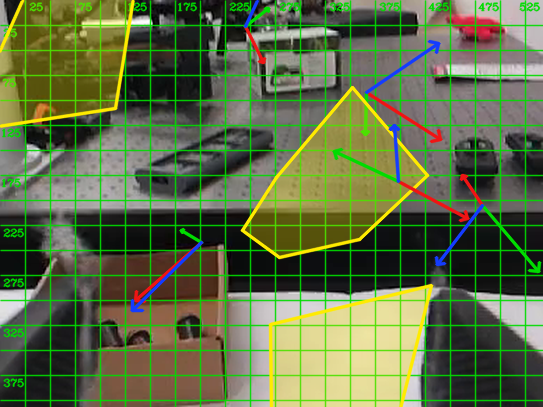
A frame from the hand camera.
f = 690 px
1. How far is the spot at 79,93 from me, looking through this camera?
About 112.0cm.
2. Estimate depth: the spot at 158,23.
About 149.4cm.
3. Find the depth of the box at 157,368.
About 46.6cm.
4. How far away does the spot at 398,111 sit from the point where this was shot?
About 98.5cm.
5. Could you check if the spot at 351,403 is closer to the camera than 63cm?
Yep.
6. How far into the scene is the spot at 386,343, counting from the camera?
About 53.4cm.
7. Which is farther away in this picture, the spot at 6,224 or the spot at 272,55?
The spot at 272,55.
